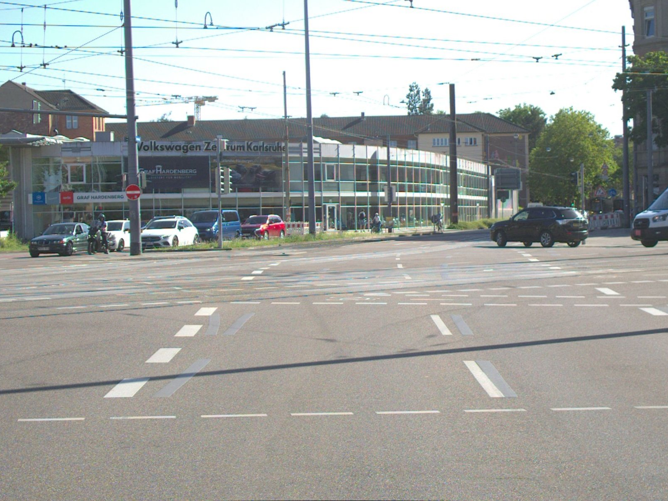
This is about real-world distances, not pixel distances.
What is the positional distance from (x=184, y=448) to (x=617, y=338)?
30.8 ft

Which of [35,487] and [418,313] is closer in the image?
[35,487]

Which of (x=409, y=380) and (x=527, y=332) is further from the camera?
(x=527, y=332)

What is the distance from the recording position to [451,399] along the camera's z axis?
1228 cm

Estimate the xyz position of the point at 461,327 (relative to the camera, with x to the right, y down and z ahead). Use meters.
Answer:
(1.73, 1.04, 19.51)

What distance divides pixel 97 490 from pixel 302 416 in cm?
327

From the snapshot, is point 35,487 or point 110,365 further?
point 110,365

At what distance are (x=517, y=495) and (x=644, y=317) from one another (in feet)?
44.7

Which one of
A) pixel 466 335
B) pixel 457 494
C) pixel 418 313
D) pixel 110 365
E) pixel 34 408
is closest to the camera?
pixel 457 494

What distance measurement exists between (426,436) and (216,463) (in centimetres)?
181

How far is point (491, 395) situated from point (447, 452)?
3.14 metres

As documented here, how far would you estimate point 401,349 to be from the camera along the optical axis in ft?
54.5

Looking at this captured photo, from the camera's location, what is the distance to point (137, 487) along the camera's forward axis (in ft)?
27.0

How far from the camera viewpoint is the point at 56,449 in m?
9.73

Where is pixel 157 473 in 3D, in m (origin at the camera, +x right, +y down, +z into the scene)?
(-1.07, 1.35, 8.72)

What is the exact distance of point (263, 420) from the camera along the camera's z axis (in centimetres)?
1107

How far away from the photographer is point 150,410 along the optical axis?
458 inches

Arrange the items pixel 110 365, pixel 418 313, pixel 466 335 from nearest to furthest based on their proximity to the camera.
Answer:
pixel 110 365
pixel 466 335
pixel 418 313

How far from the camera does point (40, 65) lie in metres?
37.7

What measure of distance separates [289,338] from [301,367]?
3227 millimetres

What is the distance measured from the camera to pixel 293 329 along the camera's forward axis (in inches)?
753

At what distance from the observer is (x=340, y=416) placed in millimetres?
11260

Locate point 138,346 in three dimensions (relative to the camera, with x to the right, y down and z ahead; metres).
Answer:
(-2.33, 1.14, 17.05)
